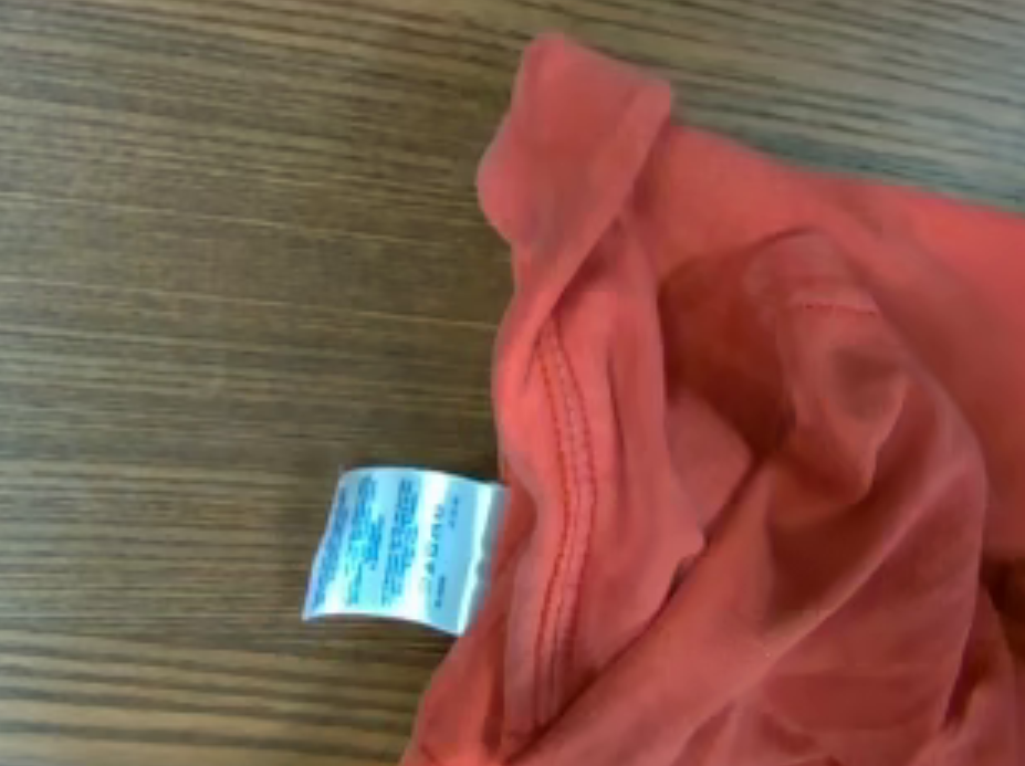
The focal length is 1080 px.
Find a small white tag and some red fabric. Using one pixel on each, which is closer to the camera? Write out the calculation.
Small white tag: pixel (416, 518), depth ~ 21.8 cm
Red fabric: pixel (1006, 552), depth ~ 24.2 cm
Comparison: 21.8 < 24.2
Closer to the camera: small white tag
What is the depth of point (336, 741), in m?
0.24
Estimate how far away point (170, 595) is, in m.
0.22
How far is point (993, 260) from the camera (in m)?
0.23
